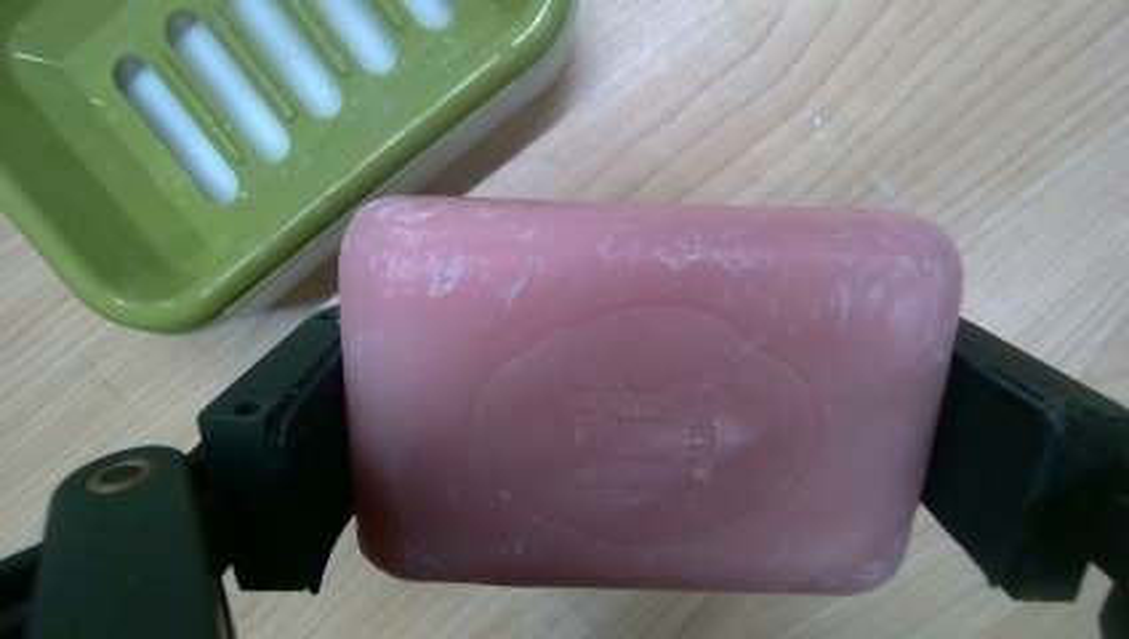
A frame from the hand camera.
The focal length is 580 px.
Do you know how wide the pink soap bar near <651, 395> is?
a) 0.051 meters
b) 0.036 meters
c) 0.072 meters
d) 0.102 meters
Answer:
a)
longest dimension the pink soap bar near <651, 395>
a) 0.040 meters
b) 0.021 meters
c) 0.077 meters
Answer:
c)
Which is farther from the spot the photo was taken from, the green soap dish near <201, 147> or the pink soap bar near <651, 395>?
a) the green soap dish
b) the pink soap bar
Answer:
a)
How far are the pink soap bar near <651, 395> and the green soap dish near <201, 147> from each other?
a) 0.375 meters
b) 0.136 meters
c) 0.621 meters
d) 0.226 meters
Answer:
b)
